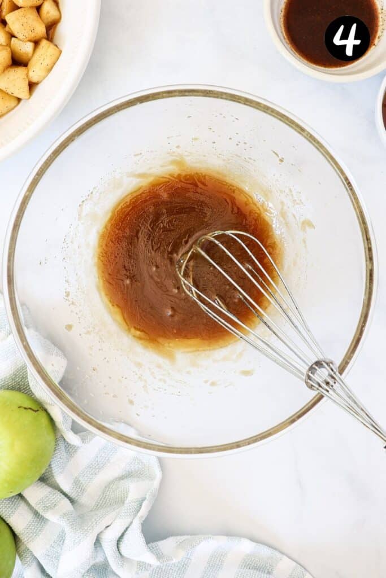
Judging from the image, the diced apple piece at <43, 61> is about 0.030 m long.
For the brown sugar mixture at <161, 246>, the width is 0.119 m.
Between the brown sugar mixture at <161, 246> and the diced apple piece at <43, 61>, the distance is 0.148 m.
